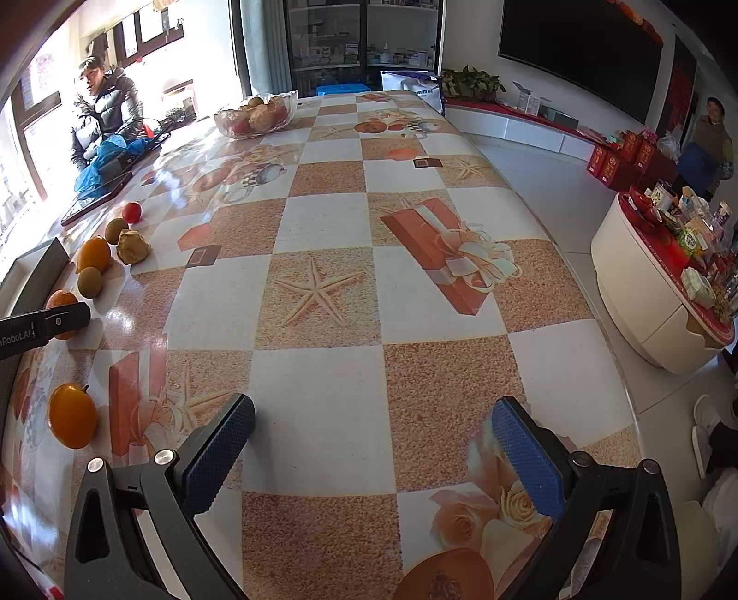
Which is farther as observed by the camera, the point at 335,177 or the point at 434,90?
the point at 434,90

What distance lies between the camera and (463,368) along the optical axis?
121mm

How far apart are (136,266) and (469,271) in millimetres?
241

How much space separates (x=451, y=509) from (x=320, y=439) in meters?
0.06

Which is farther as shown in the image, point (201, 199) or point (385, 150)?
point (385, 150)

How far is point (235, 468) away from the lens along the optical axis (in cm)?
9.5

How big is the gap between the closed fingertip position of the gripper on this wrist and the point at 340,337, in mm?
31

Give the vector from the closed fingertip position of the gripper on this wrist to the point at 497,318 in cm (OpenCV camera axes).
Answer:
(6.3, -3.5, 0.6)

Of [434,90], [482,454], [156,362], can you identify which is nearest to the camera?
[482,454]

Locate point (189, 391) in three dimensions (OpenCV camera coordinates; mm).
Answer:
(-88, 36, 114)

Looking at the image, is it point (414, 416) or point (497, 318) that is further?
point (497, 318)

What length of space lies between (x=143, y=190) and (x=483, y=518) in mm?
439

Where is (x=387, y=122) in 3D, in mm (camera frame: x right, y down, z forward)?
(21, -256, 313)

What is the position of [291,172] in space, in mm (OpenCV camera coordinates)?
(-74, -131, 230)

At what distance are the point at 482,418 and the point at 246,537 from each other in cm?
10.9

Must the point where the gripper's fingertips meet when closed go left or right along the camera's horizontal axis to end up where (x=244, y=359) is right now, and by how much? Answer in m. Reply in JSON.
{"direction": "left", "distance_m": 0.062}

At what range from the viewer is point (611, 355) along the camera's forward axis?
11.6 cm

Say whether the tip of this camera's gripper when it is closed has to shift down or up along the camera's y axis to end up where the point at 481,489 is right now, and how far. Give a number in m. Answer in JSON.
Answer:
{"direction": "down", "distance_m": 0.031}

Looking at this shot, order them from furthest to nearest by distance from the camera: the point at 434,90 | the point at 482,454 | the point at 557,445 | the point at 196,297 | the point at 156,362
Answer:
the point at 434,90 > the point at 196,297 > the point at 156,362 > the point at 482,454 > the point at 557,445

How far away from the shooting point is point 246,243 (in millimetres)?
172

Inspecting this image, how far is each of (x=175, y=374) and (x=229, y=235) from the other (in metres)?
0.11

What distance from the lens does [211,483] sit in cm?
6.7

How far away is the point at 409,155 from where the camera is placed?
244 mm

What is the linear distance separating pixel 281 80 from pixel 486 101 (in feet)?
4.65

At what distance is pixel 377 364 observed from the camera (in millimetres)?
124

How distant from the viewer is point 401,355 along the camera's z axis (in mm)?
126

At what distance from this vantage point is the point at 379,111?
1.150 feet
